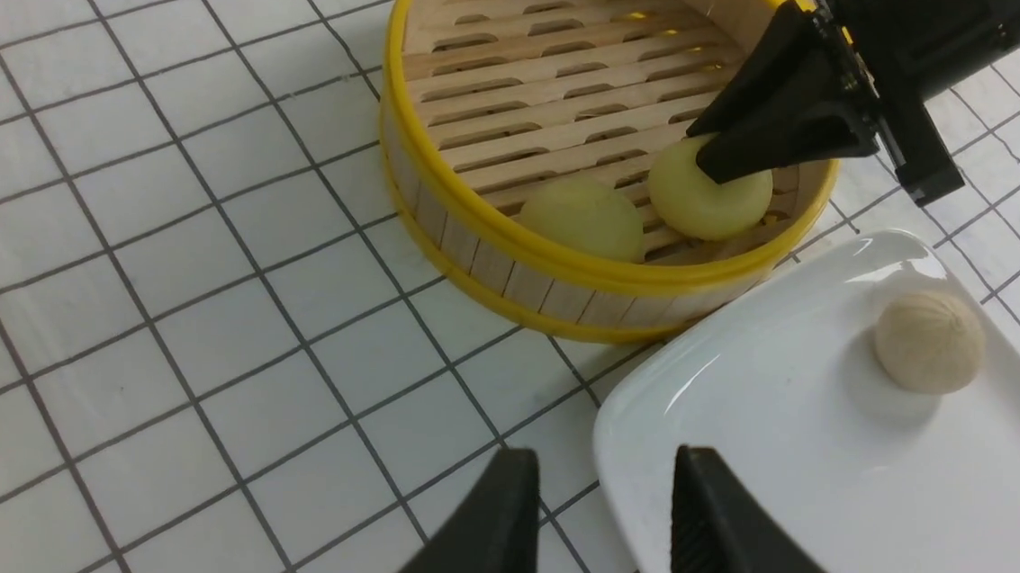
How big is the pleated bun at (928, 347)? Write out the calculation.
True size: about 5.2 cm
Endpoints: (928, 289), (928, 394)
Size in the image = 394 - 289 = 105 px
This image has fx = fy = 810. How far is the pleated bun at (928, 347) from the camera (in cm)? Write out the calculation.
Distance from the camera = focal length * true size / size in the image = 810 * 5.2 / 105 = 40.1 cm
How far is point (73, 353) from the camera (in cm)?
32.7
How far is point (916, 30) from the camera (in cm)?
28.5
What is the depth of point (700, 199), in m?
0.362
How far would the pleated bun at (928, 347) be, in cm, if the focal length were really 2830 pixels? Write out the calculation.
Distance from the camera = focal length * true size / size in the image = 2830 * 5.2 / 105 = 140.2 cm
